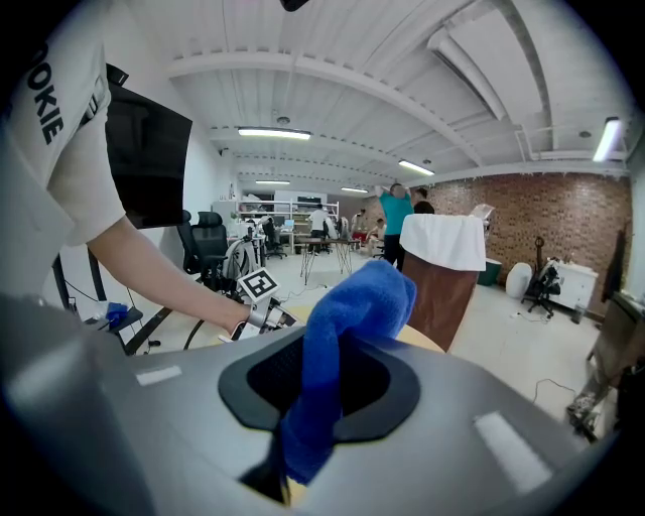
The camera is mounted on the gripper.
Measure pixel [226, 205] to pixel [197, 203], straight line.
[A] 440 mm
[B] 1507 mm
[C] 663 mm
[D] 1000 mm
[C]

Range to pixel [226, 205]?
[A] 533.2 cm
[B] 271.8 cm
[B]

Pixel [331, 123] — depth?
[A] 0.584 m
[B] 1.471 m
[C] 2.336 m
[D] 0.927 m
[C]

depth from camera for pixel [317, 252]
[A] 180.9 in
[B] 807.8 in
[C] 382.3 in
[A]

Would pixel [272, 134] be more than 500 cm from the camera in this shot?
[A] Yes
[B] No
[B]

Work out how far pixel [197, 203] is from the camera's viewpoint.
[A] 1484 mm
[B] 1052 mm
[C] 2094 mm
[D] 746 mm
[C]

